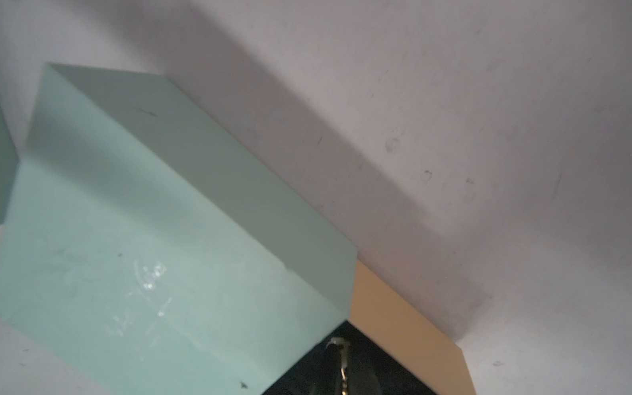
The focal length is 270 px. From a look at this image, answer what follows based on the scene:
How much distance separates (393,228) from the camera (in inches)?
4.05

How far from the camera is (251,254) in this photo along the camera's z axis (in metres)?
0.07

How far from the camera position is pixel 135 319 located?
0.09 metres

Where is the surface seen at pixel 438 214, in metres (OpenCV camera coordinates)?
(0.045, 0.006, 0.099)

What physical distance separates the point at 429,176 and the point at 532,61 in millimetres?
42

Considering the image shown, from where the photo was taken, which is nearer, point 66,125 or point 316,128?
point 66,125

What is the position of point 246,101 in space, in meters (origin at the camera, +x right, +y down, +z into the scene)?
(-0.025, -0.032, 0.096)

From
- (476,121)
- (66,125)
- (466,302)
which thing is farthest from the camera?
(466,302)

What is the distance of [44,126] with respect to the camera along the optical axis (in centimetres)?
6.9

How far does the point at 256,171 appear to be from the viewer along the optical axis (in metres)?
0.10

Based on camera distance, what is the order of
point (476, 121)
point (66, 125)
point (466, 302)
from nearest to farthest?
point (66, 125) → point (476, 121) → point (466, 302)

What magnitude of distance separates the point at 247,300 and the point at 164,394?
56mm

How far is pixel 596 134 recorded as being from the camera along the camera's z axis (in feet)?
0.27

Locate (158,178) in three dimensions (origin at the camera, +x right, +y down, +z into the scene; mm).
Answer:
(-41, -5, 69)

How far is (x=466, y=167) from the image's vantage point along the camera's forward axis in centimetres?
9.2

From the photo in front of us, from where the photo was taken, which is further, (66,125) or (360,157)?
(360,157)

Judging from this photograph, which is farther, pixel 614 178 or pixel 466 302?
pixel 466 302

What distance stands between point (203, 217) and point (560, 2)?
4.44 inches

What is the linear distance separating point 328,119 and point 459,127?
4.4 centimetres

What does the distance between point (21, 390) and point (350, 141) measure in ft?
0.86

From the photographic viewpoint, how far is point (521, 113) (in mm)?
85

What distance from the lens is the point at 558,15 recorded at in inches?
3.00

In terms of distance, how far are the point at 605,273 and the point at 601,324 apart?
2.2cm
